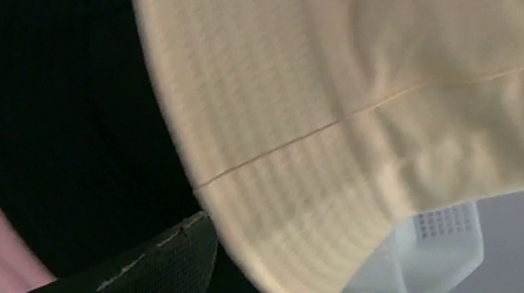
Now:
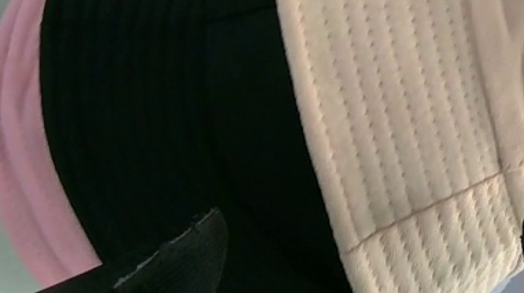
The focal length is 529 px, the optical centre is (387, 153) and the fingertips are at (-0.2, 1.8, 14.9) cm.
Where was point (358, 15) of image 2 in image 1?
out of view
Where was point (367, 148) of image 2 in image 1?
[215, 101]
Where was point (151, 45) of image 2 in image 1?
[44, 44]
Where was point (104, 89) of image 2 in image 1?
[7, 86]
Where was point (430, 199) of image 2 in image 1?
[276, 142]
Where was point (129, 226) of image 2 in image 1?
[41, 201]
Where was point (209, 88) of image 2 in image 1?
[96, 74]
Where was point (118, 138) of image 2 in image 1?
[22, 127]
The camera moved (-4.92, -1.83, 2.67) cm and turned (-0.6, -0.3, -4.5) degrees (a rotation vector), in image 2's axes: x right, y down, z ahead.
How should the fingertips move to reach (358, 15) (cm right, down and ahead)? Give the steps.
In image 1: out of view, so can't triangulate
Estimated depth ≈ 15.2 cm
Right of the camera = (x − centre x) × depth / focal length = (358 − 387) × 15.2 / 529 = -0.8 cm
Down from the camera = (y − centre y) × depth / focal length = (15 − 153) × 15.2 / 529 = -4.0 cm
From the fingertips = (right, down, depth) − fingertips = (-0.8, -4.0, 15.2) − (-0.2, 1.8, 14.9) = (-0.6, -5.8, 0.3) cm
Is that point where the fingertips would close? no
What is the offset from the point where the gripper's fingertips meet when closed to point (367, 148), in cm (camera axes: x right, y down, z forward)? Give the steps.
In image 1: (215, 101)
Lens distortion: small
Without the rotation = (215, 101) rotated by (0.6, 0.3, 4.5) degrees = (223, 82)
Shift in x = 223 − 367 = -144 px
Pixels from centre = 223 − 387 = -164 px
Depth = (focal length × move right − pixels from centre × move ahead) / shift = (529 × (-4.92) − (-164) × 2.67) / (-144) = (-2602.68 − (-437.88)) / (-144) = -2164.8 / (-144) = 15.0 cm
Right of the camera = (x − centre x) × depth / focal length = (367 − 387) × 15.0 / 529 = -0.6 cm
Down from the camera = (y − centre y) × depth / focal length = (148 − 153) × 15.0 / 529 = -0.1 cm
From the fingertips = (right, down, depth) − fingertips = (-0.6, -0.1, 15.0) − (-0.2, 1.8, 14.9) = (-0.4, -1.9, 0.1) cm
Is that point where the fingertips would close? no
